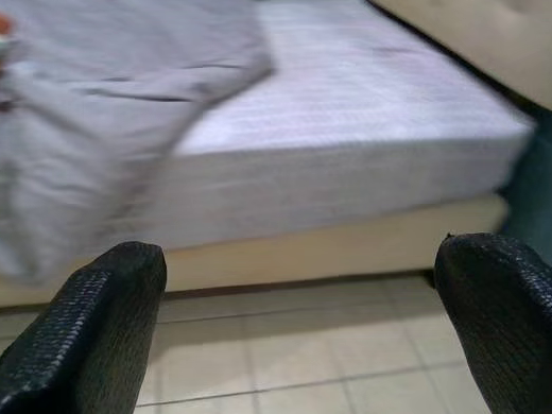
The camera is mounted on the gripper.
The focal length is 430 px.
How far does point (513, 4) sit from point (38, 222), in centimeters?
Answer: 93.9 centimeters
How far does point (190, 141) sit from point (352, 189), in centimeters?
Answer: 31.4 centimeters
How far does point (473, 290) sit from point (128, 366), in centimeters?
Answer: 6.7 centimeters
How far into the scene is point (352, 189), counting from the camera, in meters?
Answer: 0.820 meters
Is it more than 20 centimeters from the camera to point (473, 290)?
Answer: no
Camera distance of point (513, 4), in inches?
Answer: 33.2 inches
